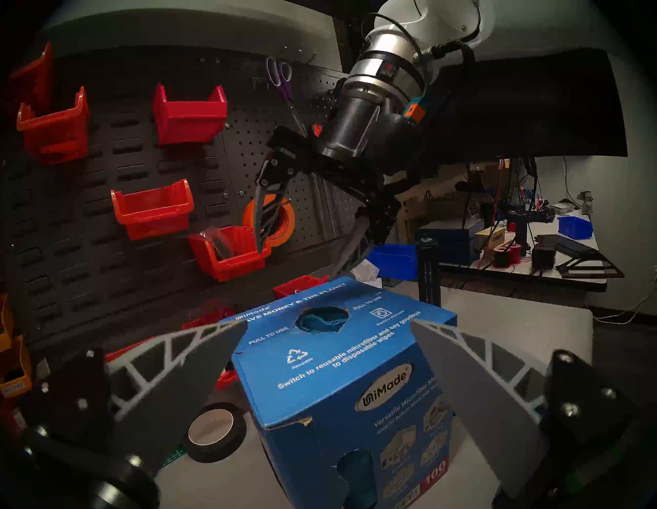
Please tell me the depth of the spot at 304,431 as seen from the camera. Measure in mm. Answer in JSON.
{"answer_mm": 144}

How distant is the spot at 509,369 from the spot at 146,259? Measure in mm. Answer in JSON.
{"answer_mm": 545}

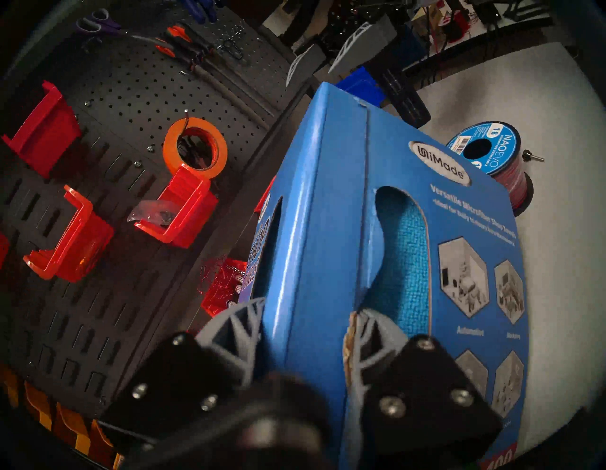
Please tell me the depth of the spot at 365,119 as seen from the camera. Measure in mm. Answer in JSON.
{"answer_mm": 131}

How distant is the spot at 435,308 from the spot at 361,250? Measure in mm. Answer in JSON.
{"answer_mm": 51}

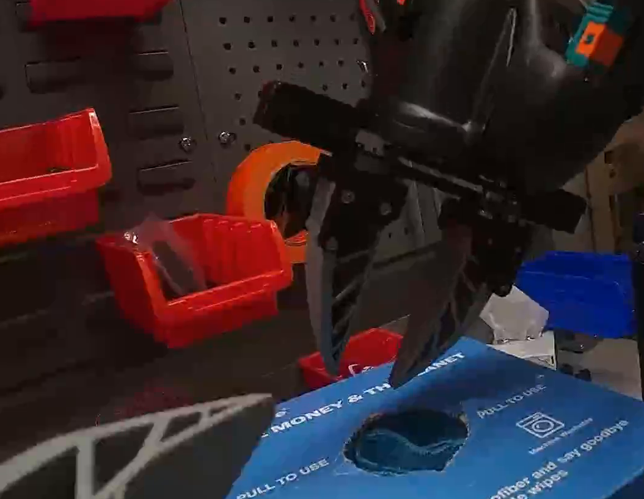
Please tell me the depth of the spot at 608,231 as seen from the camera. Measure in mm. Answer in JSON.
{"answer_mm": 1099}

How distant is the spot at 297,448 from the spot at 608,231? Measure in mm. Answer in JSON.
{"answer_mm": 1013}

